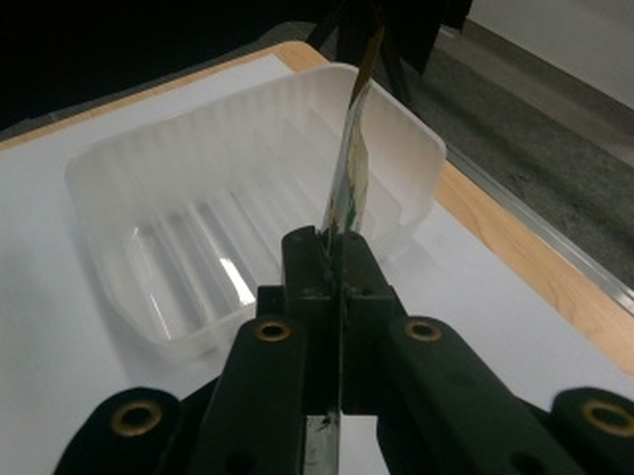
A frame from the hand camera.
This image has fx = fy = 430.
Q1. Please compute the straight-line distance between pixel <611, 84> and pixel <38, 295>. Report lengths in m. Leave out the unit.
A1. 1.627

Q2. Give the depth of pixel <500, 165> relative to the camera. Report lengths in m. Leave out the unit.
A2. 1.328

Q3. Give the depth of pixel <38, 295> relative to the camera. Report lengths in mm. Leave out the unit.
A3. 311

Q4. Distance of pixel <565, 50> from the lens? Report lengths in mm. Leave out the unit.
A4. 1446

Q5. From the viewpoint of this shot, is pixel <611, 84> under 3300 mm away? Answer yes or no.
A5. Yes

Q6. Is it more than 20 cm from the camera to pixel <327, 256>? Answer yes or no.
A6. No

